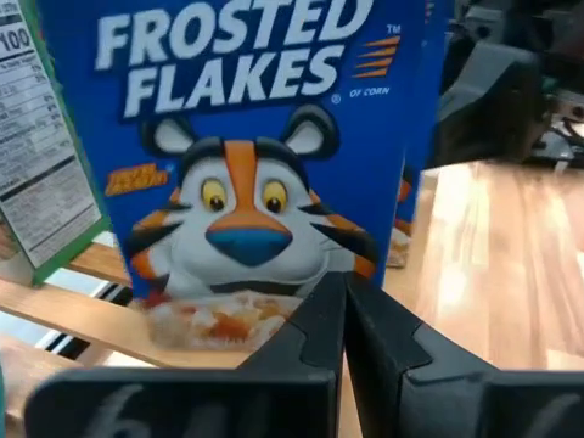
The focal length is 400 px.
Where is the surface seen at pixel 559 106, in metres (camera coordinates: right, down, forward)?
(0.120, -0.051, 0.171)

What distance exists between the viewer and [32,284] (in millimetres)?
158

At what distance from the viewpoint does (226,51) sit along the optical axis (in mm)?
80

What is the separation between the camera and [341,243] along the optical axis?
10.5cm

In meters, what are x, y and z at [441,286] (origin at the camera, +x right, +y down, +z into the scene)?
(0.146, 0.066, 0.377)

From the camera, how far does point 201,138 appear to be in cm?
9.1

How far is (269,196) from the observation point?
99mm

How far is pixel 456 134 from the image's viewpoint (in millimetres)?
188

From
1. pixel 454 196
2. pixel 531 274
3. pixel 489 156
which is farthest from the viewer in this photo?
pixel 454 196

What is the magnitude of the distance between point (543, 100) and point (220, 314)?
0.170 m

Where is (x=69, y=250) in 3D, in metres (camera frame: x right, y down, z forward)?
(-0.094, 0.013, 0.170)

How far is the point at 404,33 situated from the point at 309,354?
0.063m

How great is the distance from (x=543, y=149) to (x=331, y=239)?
0.577 metres

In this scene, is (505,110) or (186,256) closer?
(186,256)

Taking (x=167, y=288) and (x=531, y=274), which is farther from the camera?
(x=531, y=274)

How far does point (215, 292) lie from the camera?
0.379ft

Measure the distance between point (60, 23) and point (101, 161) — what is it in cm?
2.8

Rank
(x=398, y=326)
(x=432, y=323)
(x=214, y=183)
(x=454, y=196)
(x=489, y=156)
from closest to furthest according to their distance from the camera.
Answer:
(x=398, y=326) → (x=214, y=183) → (x=489, y=156) → (x=432, y=323) → (x=454, y=196)

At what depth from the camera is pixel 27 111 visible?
0.142 m

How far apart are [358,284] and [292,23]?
0.059 meters

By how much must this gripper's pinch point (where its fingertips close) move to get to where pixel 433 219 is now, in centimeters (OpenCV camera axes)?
(15.5, -1.9, 35.7)

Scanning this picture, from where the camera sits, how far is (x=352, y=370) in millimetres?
89

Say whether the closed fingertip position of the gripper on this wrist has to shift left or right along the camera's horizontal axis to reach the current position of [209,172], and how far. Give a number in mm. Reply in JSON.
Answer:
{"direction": "left", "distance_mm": 35}

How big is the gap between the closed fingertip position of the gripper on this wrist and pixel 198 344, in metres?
0.052

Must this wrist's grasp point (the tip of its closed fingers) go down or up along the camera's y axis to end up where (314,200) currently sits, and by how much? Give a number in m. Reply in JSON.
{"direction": "up", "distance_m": 0.025}

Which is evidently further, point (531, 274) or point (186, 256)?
point (531, 274)
